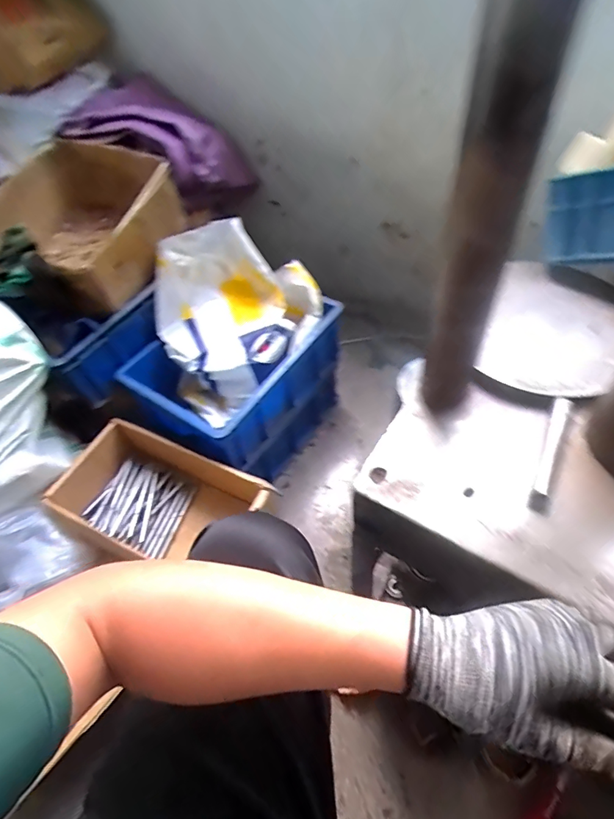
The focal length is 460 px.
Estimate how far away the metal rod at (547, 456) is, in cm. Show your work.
Endpoints: (565, 398), (535, 513)
Real size ≈ 13.6 cm
Size in the image = √((565 - 535)² + (513 - 398)²) = 119 px
Distance = focal length × real size / size in the image = 460 × 13.6 / 119 = 52.6 cm
